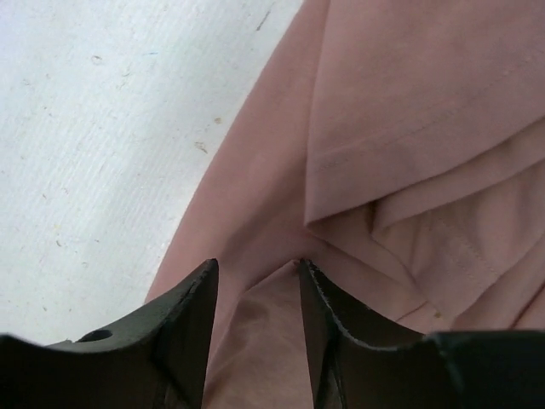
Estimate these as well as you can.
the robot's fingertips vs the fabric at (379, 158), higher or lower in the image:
Lower
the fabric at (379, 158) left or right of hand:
Right
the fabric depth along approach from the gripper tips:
19mm
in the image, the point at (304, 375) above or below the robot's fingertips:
Below
